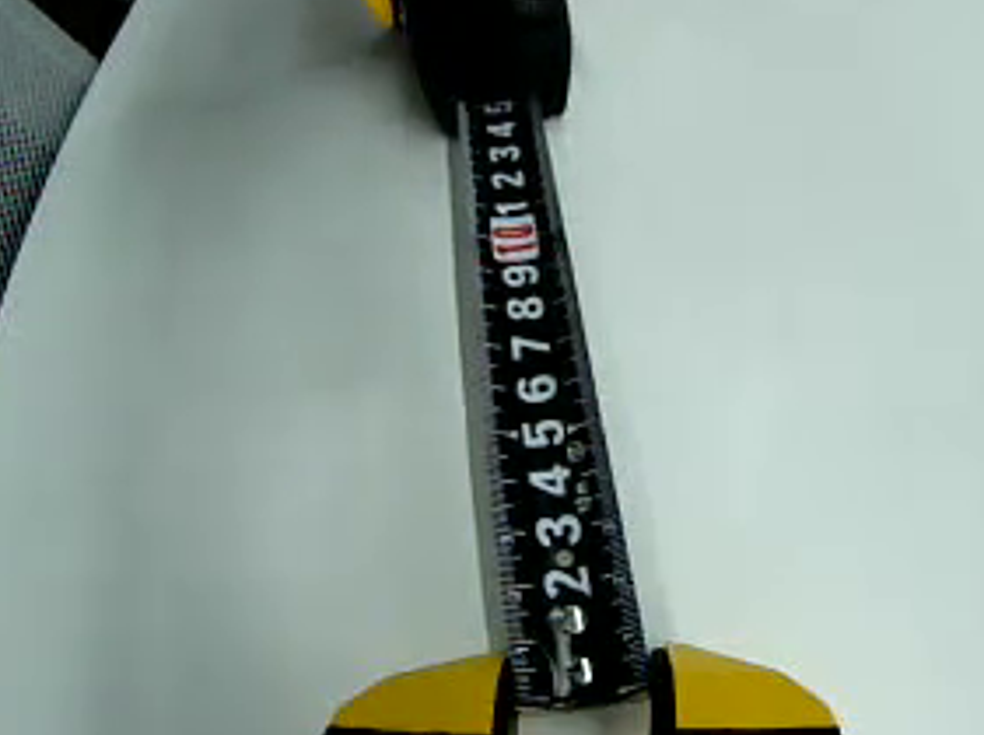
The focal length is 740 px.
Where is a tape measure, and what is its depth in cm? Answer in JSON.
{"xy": [558, 561], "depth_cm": 12.6}
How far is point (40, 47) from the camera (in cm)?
25.1
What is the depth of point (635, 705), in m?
0.119
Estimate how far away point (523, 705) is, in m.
0.110
